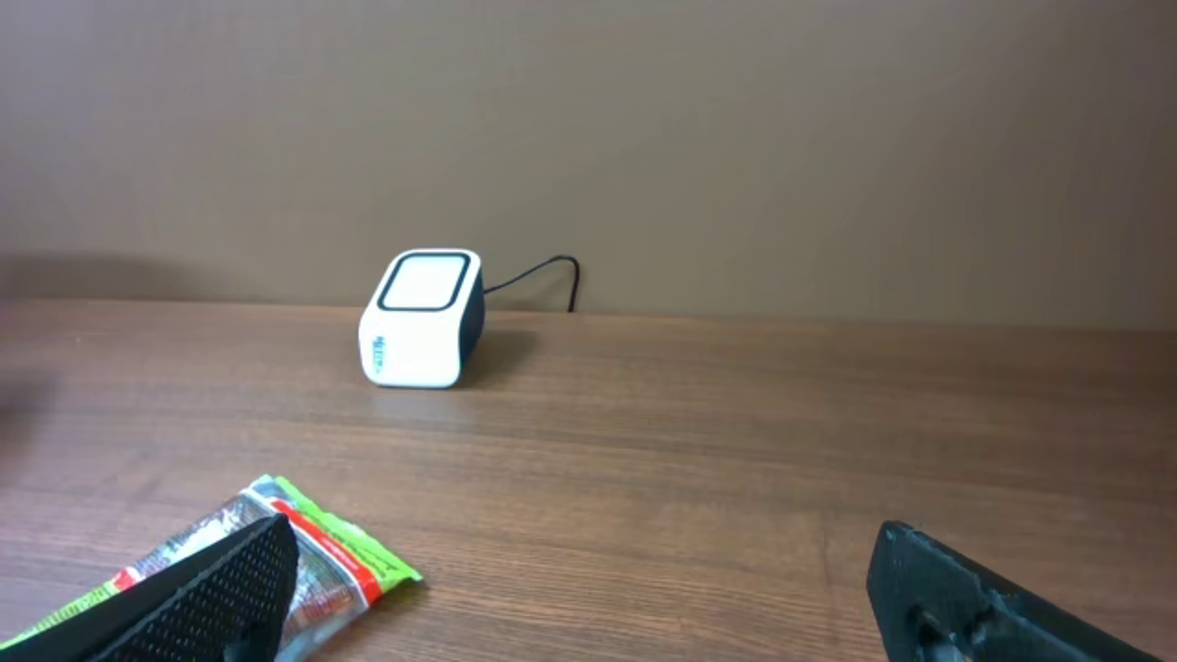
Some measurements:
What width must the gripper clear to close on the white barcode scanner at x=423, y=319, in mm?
105 mm
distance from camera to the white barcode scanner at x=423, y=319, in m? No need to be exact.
0.50 m
